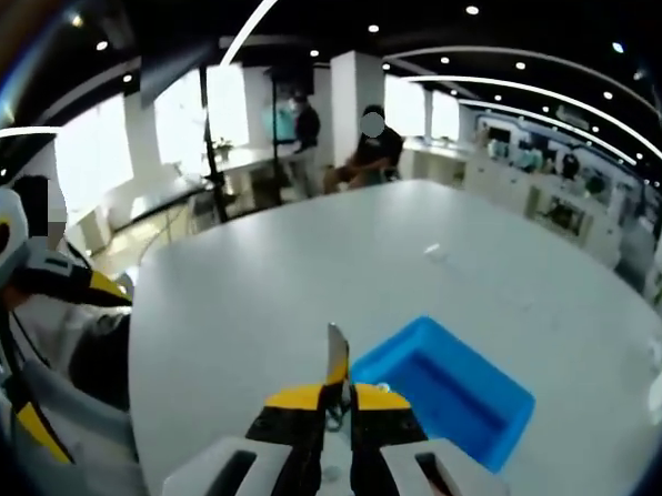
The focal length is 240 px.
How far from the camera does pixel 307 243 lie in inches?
20.38

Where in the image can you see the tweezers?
(337,355)

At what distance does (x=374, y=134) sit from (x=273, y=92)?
2.929 ft

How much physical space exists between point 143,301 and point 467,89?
5.75 m

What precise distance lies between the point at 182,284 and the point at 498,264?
67.0cm

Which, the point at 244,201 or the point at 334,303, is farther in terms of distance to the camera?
the point at 244,201

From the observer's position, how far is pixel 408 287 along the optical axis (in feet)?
1.23

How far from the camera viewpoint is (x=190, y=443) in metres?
0.15

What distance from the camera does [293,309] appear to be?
0.34 metres

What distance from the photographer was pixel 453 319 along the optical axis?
308 millimetres

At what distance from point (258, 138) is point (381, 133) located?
2.16 metres

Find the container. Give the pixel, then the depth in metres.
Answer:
(468,400), 0.191 metres

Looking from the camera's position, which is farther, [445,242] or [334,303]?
[445,242]

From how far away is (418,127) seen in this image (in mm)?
4017

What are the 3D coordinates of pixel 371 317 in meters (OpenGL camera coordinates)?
(0.058, -0.100, -0.323)

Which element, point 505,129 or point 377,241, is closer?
point 377,241

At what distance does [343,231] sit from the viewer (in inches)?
22.33

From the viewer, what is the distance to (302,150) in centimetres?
202.8

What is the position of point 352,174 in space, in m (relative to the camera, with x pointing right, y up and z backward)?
(0.184, 0.639, -1.970)
